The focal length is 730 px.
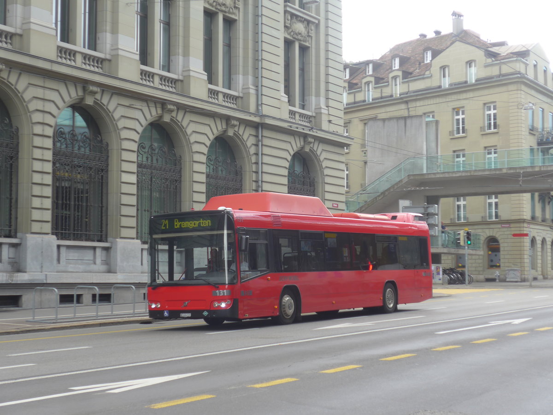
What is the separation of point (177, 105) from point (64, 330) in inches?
474

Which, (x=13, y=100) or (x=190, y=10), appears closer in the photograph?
(x=13, y=100)

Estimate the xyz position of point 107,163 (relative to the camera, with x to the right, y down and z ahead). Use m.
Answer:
(-5.64, -1.45, 24.44)

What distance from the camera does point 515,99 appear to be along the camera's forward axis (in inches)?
2421

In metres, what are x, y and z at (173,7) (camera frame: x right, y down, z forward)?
(-3.86, -7.49, 27.44)

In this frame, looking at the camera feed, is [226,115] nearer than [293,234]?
No

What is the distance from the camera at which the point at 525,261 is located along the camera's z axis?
2378 inches

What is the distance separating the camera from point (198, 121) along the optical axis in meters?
27.8

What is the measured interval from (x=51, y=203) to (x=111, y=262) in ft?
10.1

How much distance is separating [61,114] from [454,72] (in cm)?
4909

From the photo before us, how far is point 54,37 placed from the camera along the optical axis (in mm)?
22250

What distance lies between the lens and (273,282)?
16938 mm

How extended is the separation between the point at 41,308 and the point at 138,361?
38.0 ft

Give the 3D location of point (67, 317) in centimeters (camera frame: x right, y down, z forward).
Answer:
(-524, 275, 1838)

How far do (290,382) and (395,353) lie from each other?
3.16m

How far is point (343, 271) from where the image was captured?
19391 mm

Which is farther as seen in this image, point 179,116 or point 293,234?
point 179,116

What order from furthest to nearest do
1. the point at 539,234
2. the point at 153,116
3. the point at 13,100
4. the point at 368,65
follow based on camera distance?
the point at 368,65
the point at 539,234
the point at 153,116
the point at 13,100

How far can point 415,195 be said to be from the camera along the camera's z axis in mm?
45406

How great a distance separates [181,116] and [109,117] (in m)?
3.39

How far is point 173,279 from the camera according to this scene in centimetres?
1627

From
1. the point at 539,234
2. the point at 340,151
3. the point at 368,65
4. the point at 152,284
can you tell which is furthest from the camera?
the point at 368,65

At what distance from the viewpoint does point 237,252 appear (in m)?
15.9
